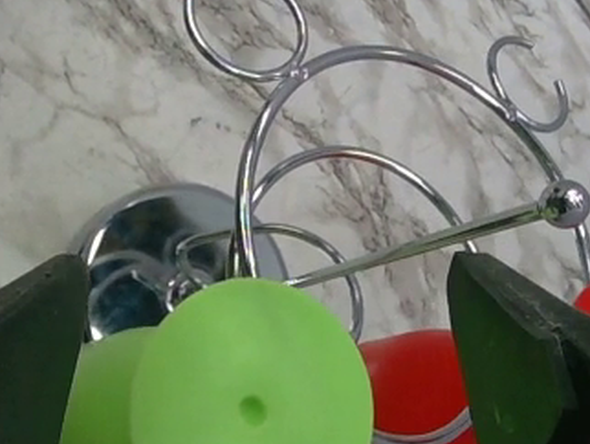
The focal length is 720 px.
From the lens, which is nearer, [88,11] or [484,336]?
[484,336]

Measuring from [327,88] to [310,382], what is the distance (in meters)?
0.37

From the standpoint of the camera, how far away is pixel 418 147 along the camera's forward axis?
1.917 feet

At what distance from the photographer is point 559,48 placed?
704mm

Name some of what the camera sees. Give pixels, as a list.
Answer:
- red glass (429, 413)

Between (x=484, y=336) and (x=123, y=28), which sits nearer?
(x=484, y=336)

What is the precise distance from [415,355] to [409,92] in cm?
29.4

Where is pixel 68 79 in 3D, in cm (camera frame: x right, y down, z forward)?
(-14.5, -9.1, 45.8)

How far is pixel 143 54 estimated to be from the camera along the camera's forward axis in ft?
1.60

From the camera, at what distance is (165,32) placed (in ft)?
1.64

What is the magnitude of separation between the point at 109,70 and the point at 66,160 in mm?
70

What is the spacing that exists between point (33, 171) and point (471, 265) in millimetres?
359

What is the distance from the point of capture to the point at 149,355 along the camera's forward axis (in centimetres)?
20.0

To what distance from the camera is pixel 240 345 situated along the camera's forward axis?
0.21 metres

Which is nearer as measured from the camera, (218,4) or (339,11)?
(218,4)

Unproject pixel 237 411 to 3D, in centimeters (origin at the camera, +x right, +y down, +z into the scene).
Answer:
(-1.6, 5.4, 21.1)

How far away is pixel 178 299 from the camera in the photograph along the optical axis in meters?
0.43

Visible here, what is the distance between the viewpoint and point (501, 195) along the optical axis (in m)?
0.62
